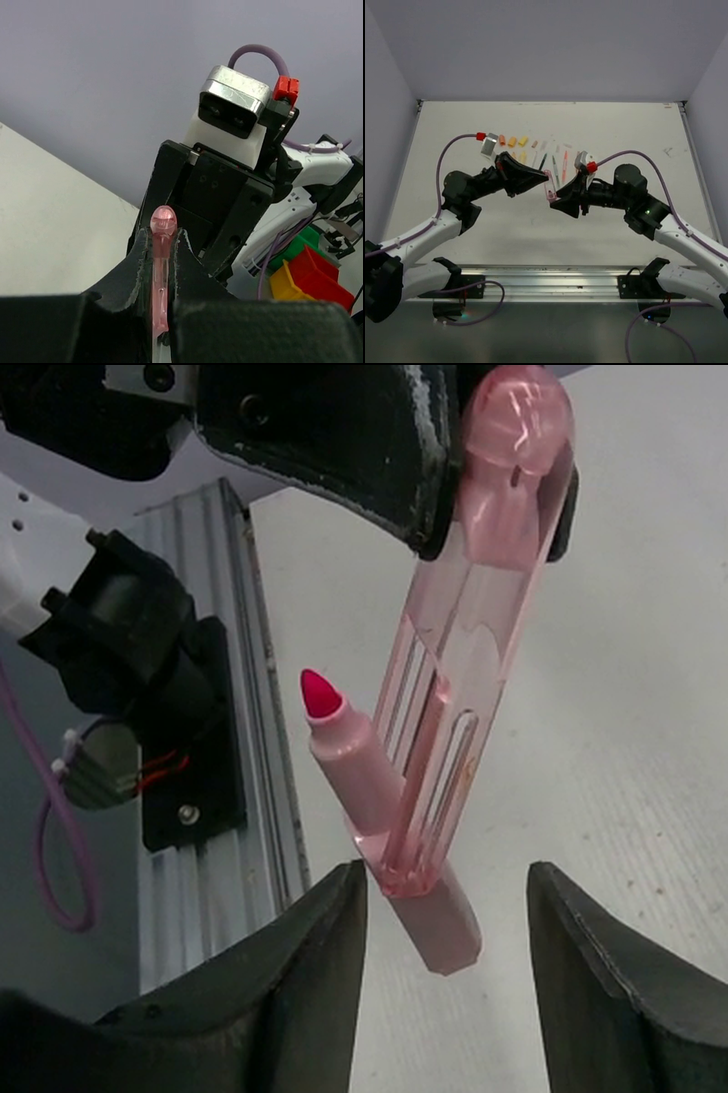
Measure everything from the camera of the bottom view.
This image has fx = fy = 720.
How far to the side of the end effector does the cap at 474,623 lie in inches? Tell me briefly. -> 0.2 inches right, more or less.
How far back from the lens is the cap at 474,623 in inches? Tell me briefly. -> Roughly 4.1 inches from the viewpoint.
